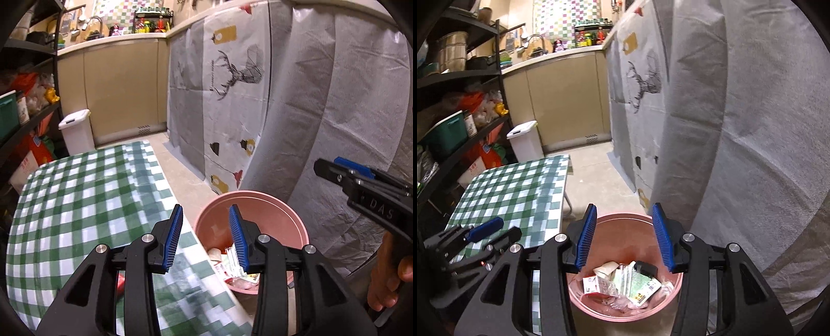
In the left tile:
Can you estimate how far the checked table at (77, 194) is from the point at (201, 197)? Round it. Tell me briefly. Close to 55 centimetres.
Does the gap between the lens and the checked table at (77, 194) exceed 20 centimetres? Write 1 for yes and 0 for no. 1
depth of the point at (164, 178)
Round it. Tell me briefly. Approximately 35 centimetres.
